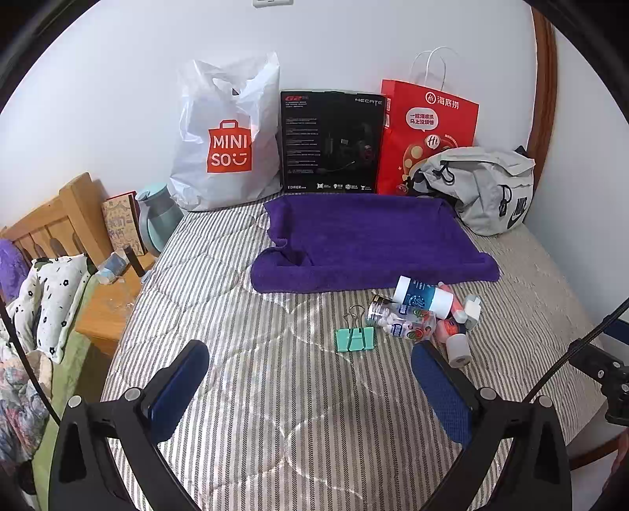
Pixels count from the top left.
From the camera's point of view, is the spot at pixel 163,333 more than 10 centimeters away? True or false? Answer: true
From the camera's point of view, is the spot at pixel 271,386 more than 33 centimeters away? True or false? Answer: false
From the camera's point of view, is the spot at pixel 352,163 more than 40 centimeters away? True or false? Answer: true
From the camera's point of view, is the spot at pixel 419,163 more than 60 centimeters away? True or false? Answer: false
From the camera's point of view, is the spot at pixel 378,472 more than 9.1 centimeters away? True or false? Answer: true
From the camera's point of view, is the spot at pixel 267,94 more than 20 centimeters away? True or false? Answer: true
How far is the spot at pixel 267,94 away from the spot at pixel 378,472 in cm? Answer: 57.0 centimeters
